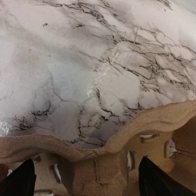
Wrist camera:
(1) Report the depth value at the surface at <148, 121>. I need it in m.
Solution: Approx. 0.075 m.
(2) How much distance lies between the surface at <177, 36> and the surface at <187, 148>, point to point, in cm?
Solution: Approx. 11.7 cm.
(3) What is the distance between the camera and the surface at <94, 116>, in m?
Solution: Approx. 0.117 m.
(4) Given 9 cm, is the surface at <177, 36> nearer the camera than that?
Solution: No.
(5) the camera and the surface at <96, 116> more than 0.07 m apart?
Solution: Yes.
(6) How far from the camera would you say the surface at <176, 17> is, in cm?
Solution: Approx. 13.1 cm.
